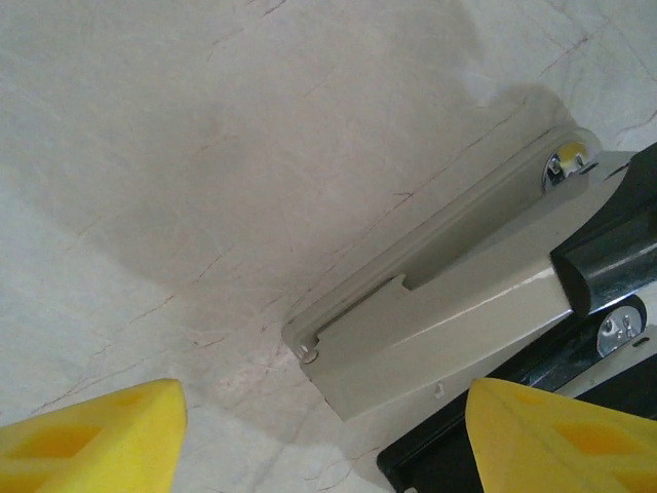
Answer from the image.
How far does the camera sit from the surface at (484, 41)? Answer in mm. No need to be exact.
149 mm

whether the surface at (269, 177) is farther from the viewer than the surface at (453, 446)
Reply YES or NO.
NO

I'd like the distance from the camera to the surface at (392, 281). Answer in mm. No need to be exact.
149 mm

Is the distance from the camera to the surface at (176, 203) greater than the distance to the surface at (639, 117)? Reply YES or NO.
NO

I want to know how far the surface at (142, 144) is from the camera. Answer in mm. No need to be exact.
126 mm

